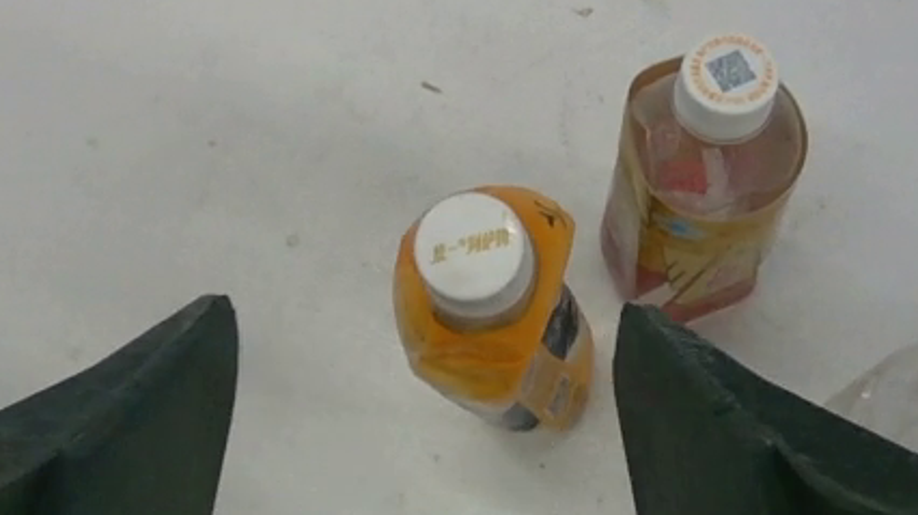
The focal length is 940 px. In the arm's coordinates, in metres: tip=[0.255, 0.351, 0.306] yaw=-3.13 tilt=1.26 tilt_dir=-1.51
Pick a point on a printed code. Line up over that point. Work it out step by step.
Printed code: pixel (731, 72)
Going straight down, the gripper lands at: (541, 481)
Error right in the picture ≈ 0.073 m
Error up in the picture ≈ 0.102 m
Picture right, in the arm's axes = (cos(yaw), sin(yaw)) = (cos(-3.13), sin(-3.13)) = (-1.000, -0.012)
Picture up, in the arm's axes = (-sin(yaw), cos(yaw)) = (0.012, -1.000)
Move = error right * picture right + error up * picture up = 0.073 * (-1.000, -0.012) + 0.102 * (0.012, -1.000) = (-0.072, -0.103) m
Goal = tip + move = (0.255, 0.351) + (-0.072, -0.103) = (0.183, 0.248) m
Length of the move = sqrt((-0.072)^2 + (-0.103)^2) = 0.126 m
Lined up before moving (within 0.02 m)? 0.126 >= 0.02, so no
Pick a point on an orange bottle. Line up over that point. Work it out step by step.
Orange bottle: pixel (496, 335)
Going straight down, the gripper lands at: (541, 481)
Error right in the picture ≈ 0.000 m
Error up in the picture ≈ 0.022 m
Picture right, in the arm's axes = (cos(yaw), sin(yaw)) = (cos(-3.13), sin(-3.13)) = (-1.000, -0.012)
Picture up, in the arm's axes = (-sin(yaw), cos(yaw)) = (0.012, -1.000)
Move = error right * picture right + error up * picture up = 0.000 * (-1.000, -0.012) + 0.022 * (0.012, -1.000) = (0.000, -0.022) m
Goal = tip + move = (0.255, 0.351) + (0.000, -0.022) = (0.255, 0.329) m
Length of the move = sqrt(0.000^2 + (-0.022)^2) = 0.022 m
Lined up before moving (within 0.02 m)? 0.022 >= 0.02, so no
